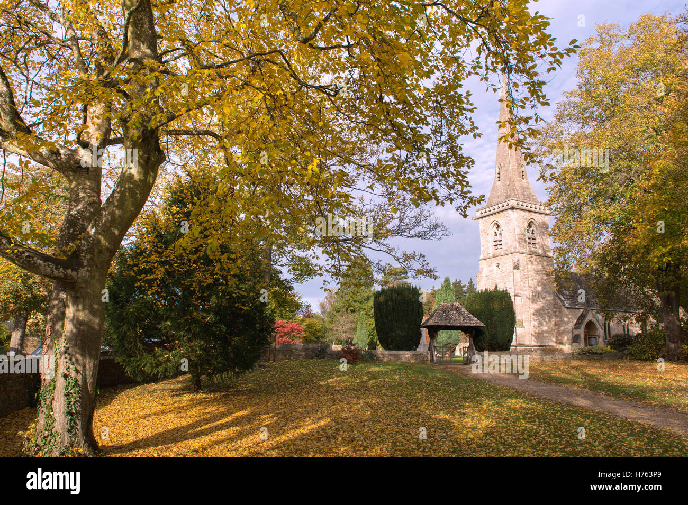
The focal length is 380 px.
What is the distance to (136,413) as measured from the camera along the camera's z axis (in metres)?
10.8

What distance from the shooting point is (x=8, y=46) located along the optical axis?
878cm

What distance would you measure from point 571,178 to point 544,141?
3.39 metres

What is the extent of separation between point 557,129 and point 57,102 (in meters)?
25.3

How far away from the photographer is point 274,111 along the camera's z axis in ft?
21.6

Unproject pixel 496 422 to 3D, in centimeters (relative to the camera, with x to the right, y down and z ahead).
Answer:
(368, 411, 919)

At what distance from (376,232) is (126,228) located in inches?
335

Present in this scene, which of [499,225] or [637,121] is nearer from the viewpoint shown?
[637,121]

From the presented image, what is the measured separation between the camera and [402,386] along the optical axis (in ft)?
45.4

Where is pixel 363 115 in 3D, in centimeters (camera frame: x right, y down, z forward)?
(36, -248, 688)

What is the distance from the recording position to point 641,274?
21531 millimetres

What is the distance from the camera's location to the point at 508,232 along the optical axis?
40312mm

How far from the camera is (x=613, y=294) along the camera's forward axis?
2292cm

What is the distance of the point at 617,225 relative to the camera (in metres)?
21.4

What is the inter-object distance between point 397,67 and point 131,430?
380 inches

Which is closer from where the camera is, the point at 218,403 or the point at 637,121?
the point at 218,403

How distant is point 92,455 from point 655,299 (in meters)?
37.4

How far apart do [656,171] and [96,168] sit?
1979 cm

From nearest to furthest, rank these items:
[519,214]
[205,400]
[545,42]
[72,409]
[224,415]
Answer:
1. [545,42]
2. [72,409]
3. [224,415]
4. [205,400]
5. [519,214]

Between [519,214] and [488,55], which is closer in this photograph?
[488,55]

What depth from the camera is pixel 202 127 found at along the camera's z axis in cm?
1126

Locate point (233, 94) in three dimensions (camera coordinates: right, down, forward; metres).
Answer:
(-1.81, -2.59, 6.24)

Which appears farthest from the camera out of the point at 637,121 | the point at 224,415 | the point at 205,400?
the point at 637,121
